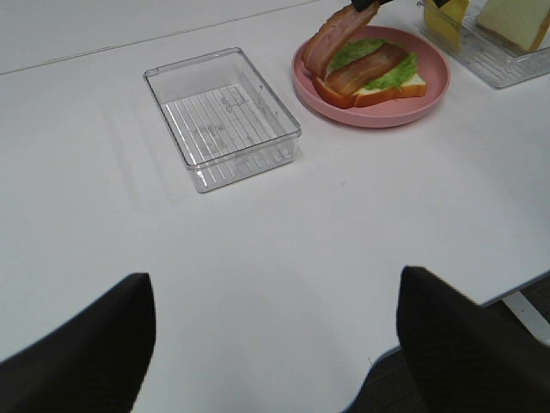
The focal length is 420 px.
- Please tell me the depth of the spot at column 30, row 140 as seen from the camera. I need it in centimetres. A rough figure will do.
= 53
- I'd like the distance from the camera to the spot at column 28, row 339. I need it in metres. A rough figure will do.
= 0.36
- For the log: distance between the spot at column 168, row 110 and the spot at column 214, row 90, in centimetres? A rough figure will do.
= 7
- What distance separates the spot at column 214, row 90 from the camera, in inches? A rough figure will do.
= 23
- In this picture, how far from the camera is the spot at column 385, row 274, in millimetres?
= 401
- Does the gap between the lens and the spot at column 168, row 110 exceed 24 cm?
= yes
